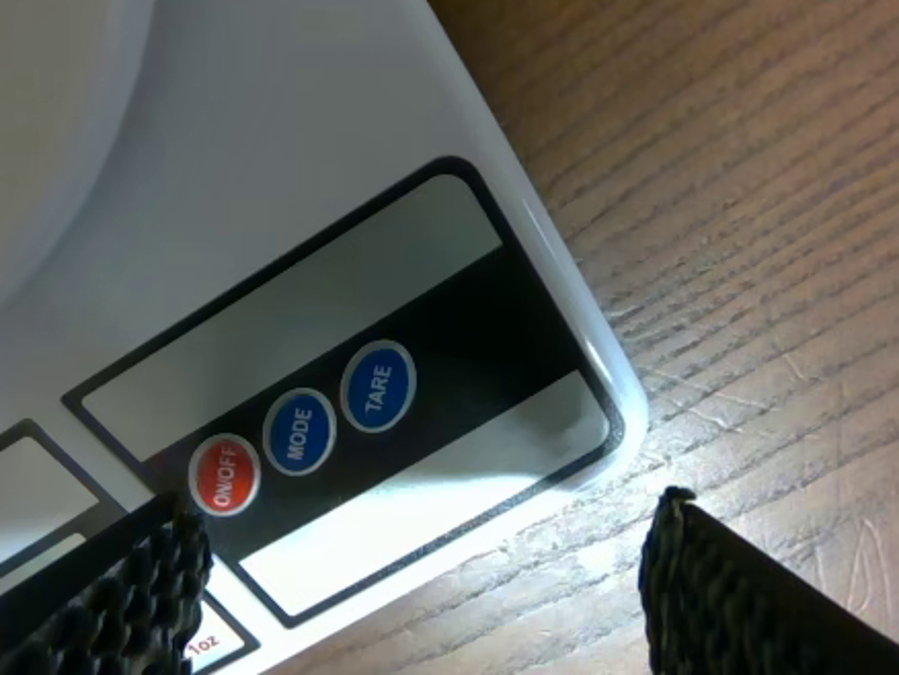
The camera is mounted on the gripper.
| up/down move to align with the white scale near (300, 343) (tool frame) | 25 millimeters up |
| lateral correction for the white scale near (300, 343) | Left |
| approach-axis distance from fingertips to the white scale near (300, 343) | 14 millimeters |
